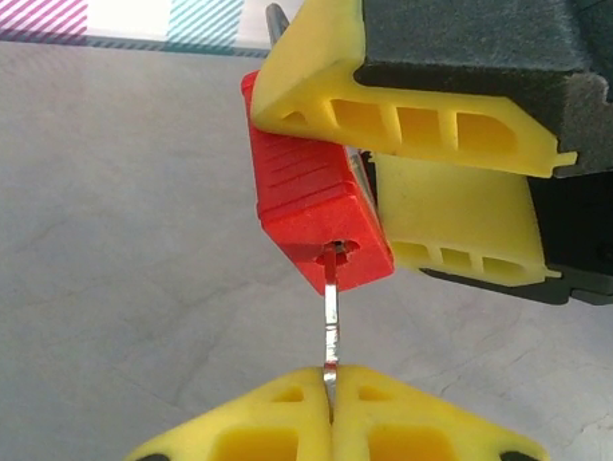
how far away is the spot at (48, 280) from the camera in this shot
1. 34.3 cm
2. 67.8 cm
1.

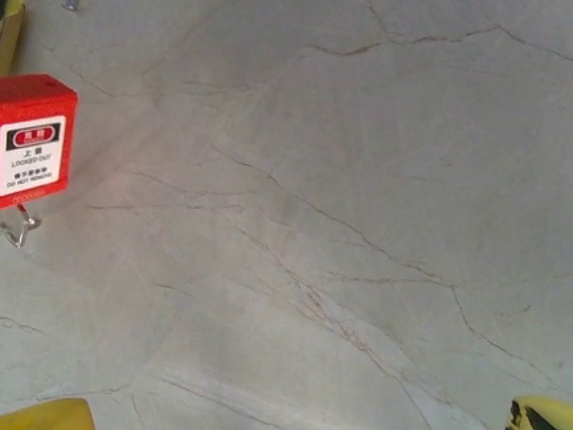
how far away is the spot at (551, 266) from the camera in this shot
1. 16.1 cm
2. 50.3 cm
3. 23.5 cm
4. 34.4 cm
1.

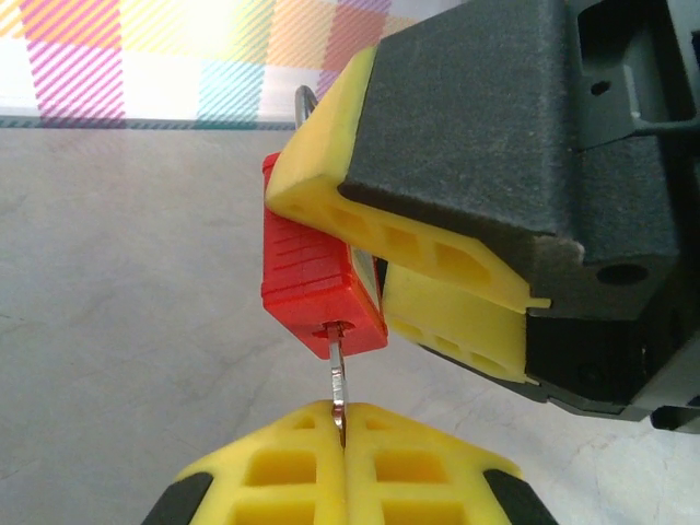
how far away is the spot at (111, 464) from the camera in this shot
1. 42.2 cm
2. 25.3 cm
2.

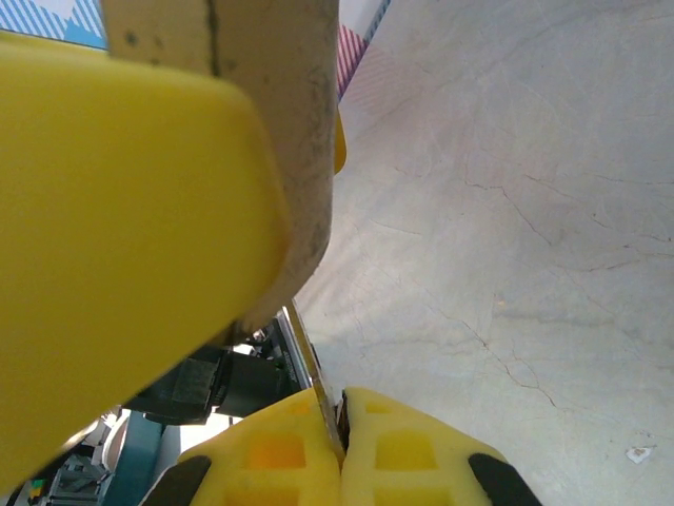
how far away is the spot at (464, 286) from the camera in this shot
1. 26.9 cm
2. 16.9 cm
1.

